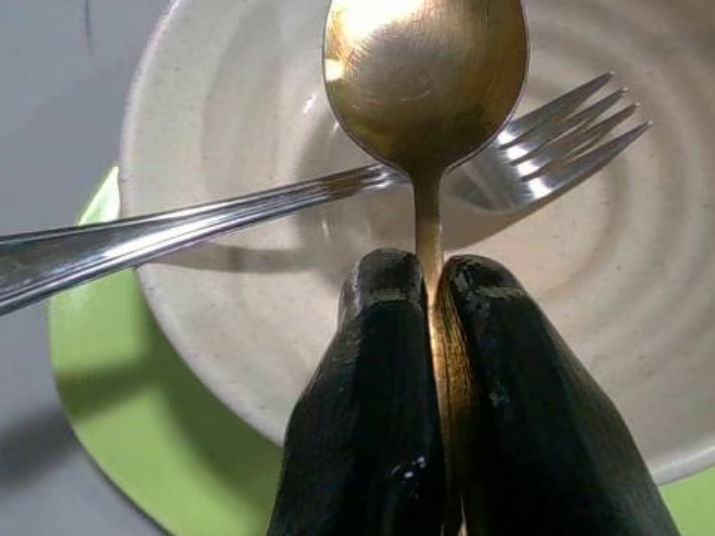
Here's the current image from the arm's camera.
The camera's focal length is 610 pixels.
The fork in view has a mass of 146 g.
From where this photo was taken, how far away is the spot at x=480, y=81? It's about 121 mm away.
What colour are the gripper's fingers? black
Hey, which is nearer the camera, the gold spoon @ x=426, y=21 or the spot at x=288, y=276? Closer: the gold spoon @ x=426, y=21
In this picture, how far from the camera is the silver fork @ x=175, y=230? The depth is 127 mm.
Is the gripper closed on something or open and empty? closed on something
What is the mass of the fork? 146 g
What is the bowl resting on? a green plate or mat
